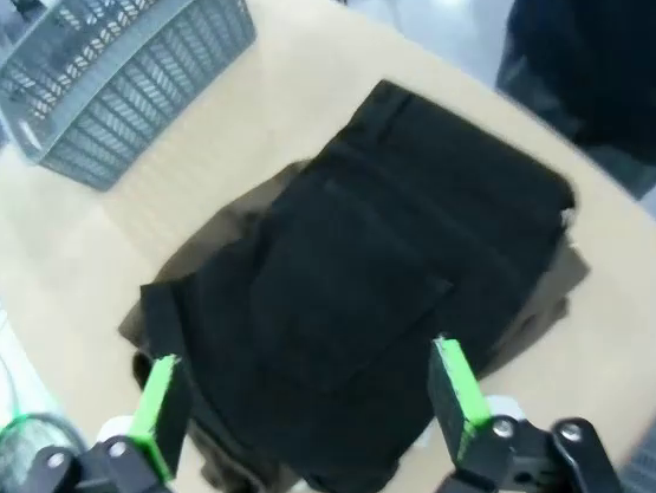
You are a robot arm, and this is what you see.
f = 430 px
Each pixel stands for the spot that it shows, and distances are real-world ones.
Straight-line distance, pixel <197, 182> to pixel <244, 38>? -> 18.4 centimetres.
I need to know: is pixel <97, 326> nearer the camera than pixel <500, 252> is? Yes or no? -> No.
Checking: how far is pixel <97, 326> from pixel <286, 23>? -> 42.6 centimetres.
Please estimate how far pixel <393, 34> lies from pixel <500, 252>. -> 31.3 centimetres.
Judge whether pixel <197, 182> lies more than 65 centimetres away from the camera. Yes or no? -> No.
